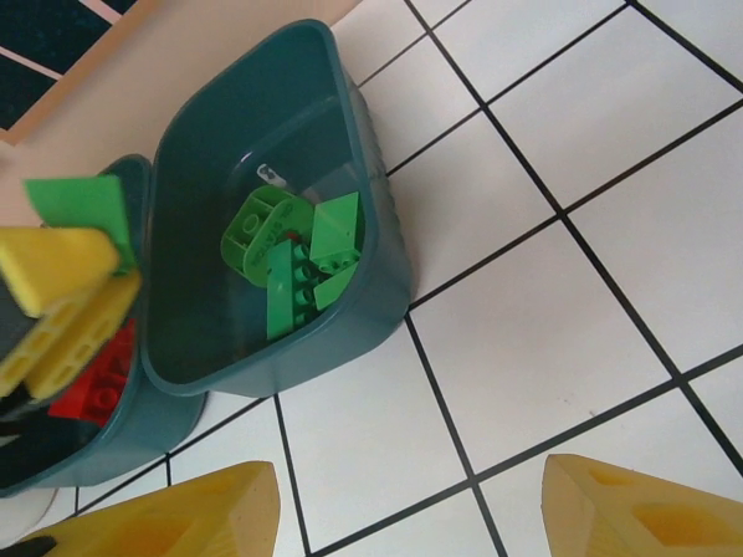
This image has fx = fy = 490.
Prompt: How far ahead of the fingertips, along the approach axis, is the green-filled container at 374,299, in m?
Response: approx. 0.148 metres

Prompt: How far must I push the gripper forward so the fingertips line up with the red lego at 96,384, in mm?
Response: approx. 190 millimetres

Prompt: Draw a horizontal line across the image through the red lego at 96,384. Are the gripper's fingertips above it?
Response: no

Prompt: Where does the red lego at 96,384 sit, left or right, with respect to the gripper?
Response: left

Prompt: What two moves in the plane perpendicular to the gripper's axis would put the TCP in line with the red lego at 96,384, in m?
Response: 0.198 metres to the left, then 0.116 metres down

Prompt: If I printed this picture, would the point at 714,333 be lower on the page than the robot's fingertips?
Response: no

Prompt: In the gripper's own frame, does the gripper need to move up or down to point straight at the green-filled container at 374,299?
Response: down

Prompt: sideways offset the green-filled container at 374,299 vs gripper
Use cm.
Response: 1.4 centimetres to the left

